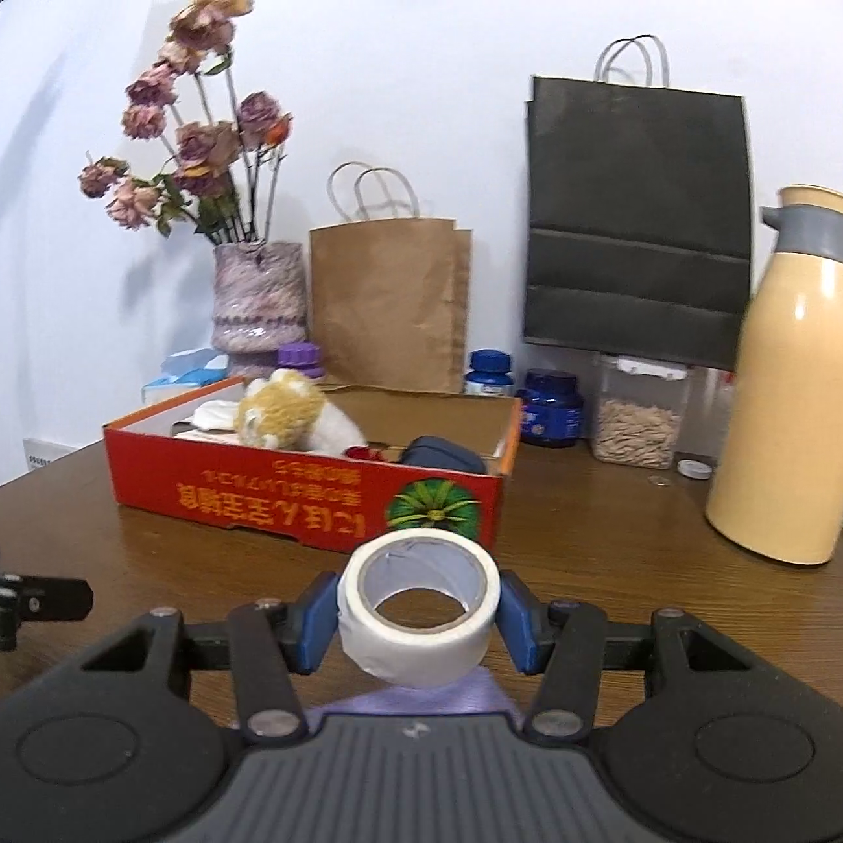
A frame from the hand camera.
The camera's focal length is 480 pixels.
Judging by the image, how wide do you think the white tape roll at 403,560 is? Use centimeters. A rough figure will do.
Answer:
Looks like 4 centimeters.
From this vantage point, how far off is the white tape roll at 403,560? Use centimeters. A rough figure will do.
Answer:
Roughly 15 centimeters.
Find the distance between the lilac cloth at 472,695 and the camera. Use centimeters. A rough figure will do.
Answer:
20 centimeters.
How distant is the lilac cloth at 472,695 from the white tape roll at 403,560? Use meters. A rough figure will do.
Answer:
Just about 0.09 meters.
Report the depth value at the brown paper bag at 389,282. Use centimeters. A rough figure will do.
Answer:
Estimated at 55 centimeters.
